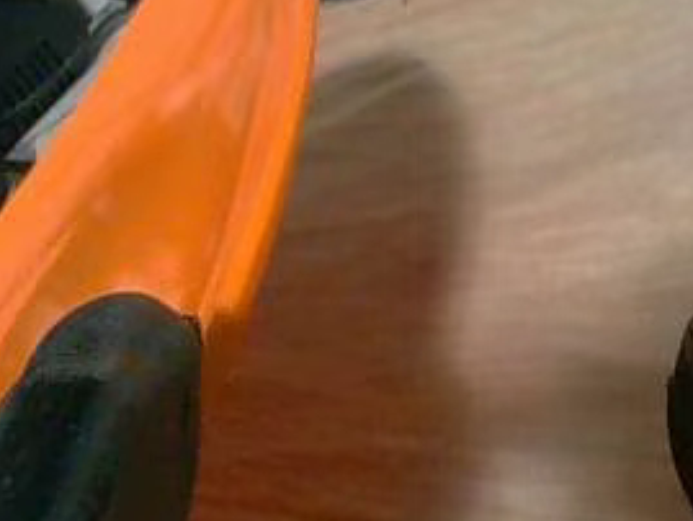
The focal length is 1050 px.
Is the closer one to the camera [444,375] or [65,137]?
[444,375]

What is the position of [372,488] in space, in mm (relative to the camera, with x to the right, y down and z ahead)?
(4, 37, 167)

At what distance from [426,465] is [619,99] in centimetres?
9.5

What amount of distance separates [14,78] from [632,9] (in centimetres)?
37.0

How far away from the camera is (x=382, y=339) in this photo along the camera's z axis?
0.652ft

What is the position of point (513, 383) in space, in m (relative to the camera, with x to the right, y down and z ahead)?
(0.027, 0.020, 0.166)

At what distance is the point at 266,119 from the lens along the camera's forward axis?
14.3 centimetres

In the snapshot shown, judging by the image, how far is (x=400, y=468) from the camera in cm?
16.6

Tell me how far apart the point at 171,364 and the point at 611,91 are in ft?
0.52

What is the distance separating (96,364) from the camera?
0.08m

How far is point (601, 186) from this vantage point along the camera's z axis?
19.3 centimetres

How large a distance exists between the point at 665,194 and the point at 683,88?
33 mm

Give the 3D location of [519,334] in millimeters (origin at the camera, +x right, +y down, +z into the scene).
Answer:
(29, 12, 175)

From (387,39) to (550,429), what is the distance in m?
0.19

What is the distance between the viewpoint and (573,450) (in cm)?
14.7

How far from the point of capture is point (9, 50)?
1.719ft

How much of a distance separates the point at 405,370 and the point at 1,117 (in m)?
0.39

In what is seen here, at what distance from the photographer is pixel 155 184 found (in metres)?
0.23

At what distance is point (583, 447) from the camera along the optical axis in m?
0.15
